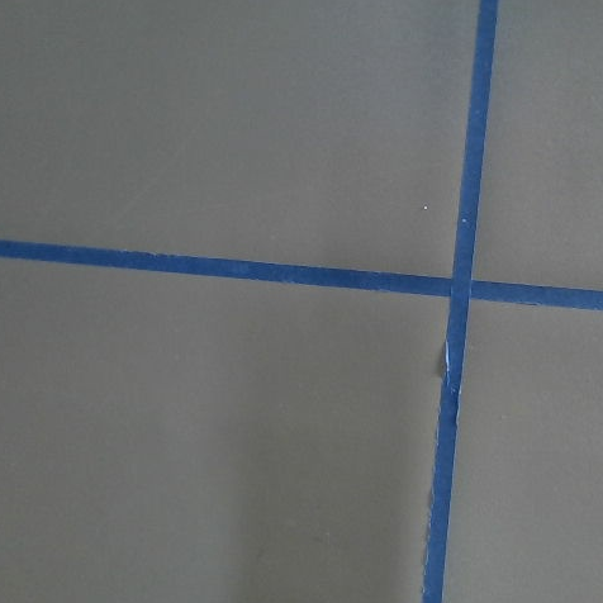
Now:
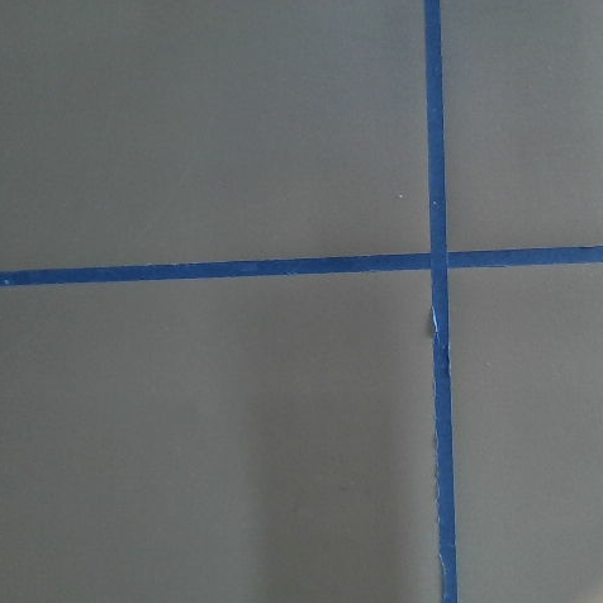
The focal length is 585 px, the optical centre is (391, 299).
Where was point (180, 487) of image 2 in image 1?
[130, 511]
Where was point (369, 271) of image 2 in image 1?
[378, 291]
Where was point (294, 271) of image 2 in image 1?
[291, 279]
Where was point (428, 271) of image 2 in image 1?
[447, 299]
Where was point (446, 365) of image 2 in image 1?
[454, 411]
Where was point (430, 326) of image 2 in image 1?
[440, 363]
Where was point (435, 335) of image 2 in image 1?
[445, 374]
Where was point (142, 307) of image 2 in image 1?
[111, 298]
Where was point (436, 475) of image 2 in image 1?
[426, 537]
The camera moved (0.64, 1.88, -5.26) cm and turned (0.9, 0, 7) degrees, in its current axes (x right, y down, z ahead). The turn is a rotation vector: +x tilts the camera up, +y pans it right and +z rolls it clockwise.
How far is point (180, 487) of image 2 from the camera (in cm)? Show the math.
In image 1: (130, 511)
Lens distortion: small
With the camera's turn undone = (130, 511) rotated by (-0.9, 0, -7) degrees = (157, 552)
Shift in y = 552 - 487 = 65 px
Pixels from centre = 552 - 299 = 253 px
Depth = (focal length * move down - pixels from centre * move ahead) / shift = (585 * 1.88 - 253 * (-5.26)) / 65 = (1099.8 - (-1330.78)) / 65 = 2430.58 / 65 = 37.4 cm
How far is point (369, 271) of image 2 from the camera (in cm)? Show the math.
In image 1: (378, 291)
Lens distortion: small
With the camera's turn undone = (378, 291) rotated by (-0.9, 0, -7) degrees = (378, 302)
Shift in y = 302 - 271 = 31 px
Pixels from centre = 302 - 299 = 3 px
Depth = (focal length * move down - pixels from centre * move ahead) / shift = (585 * 1.88 - 3 * (-5.26)) / 31 = (1099.8 - (-15.78)) / 31 = 1115.58 / 31 = 36.0 cm
